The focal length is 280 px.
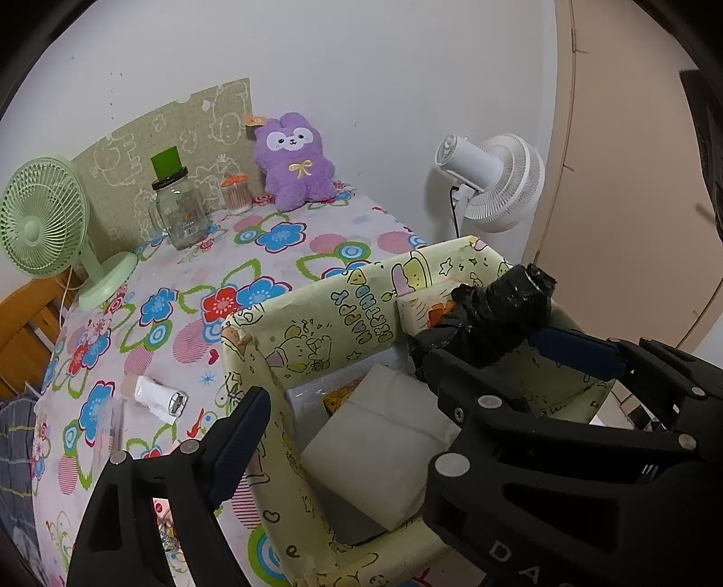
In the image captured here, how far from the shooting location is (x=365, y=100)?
505mm

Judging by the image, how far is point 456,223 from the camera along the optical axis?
67.4 centimetres

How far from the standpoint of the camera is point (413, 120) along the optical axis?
0.585 meters

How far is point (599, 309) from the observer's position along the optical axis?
2.698 ft

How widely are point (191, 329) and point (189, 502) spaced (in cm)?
28.6

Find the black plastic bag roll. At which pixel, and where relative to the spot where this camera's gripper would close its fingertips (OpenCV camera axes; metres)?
[493, 316], offset (0.072, -0.034, 0.014)

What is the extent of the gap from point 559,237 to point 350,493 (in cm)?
121.8

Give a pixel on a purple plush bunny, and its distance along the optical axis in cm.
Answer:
(294, 163), 43.5 cm

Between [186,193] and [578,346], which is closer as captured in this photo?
[578,346]

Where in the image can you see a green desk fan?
[45, 221]

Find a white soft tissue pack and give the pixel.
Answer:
(380, 447)

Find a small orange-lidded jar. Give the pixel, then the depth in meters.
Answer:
(237, 194), 0.465 meters

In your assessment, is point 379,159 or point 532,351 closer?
point 532,351

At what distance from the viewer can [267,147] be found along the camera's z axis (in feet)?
1.403

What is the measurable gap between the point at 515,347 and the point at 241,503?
0.220 metres

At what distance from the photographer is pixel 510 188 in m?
0.534

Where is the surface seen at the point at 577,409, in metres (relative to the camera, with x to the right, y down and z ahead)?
(0.106, 0.047, 0.103)

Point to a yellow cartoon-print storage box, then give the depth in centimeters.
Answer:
(362, 312), 19.0 centimeters

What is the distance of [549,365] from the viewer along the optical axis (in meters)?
0.156

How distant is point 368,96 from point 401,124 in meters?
0.117

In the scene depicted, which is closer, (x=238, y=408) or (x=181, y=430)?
(x=238, y=408)

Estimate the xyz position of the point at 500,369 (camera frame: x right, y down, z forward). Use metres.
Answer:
(0.110, 0.044, 0.203)

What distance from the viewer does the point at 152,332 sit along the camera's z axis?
0.283 m
